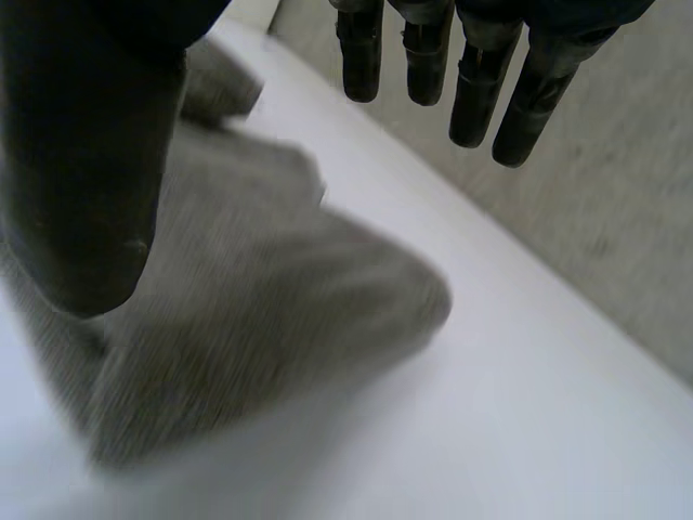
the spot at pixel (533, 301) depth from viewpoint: 0.51 m
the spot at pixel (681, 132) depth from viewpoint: 0.53 m
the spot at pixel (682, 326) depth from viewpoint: 0.56 m
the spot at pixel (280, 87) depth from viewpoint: 0.66 m
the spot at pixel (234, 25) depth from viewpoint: 0.82 m
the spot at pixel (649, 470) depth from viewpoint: 0.37 m
